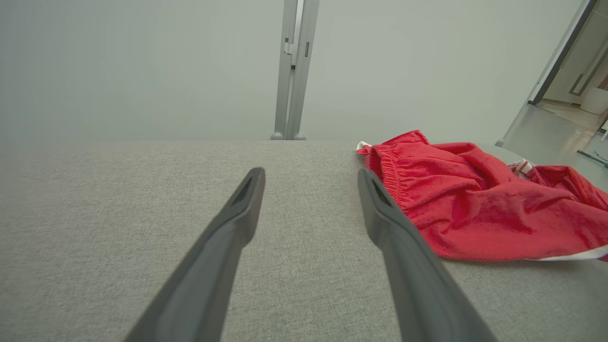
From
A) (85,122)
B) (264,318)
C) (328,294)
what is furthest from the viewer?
(85,122)

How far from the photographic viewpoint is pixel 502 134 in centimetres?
100.1

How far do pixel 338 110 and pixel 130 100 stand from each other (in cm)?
57.2

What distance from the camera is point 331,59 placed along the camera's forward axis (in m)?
0.64

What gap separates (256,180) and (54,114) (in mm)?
752

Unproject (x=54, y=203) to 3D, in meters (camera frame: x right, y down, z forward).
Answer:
(-0.249, 0.041, 0.217)

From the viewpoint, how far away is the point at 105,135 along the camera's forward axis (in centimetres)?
59.6

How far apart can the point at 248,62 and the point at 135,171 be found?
0.42 meters

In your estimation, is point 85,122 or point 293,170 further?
point 85,122

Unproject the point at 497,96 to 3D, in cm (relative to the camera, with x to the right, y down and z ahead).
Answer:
(74.2, -25.2, 87.3)

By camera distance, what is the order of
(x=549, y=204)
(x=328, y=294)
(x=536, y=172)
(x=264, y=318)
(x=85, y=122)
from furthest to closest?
(x=85, y=122) > (x=536, y=172) > (x=549, y=204) > (x=328, y=294) > (x=264, y=318)

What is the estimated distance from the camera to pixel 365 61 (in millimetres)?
669

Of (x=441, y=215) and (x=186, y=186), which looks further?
(x=186, y=186)

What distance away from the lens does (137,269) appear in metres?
0.17

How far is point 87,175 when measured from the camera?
0.840 ft

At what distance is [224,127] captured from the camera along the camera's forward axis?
0.67 meters

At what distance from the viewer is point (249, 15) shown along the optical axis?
54.1 centimetres

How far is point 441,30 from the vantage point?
0.68 meters

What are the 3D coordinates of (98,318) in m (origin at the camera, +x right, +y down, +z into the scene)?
(-0.137, 0.104, 0.144)

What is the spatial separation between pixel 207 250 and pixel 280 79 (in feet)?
2.06

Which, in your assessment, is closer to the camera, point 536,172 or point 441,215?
point 441,215

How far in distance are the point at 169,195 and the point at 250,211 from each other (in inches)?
8.07

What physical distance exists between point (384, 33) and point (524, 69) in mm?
636
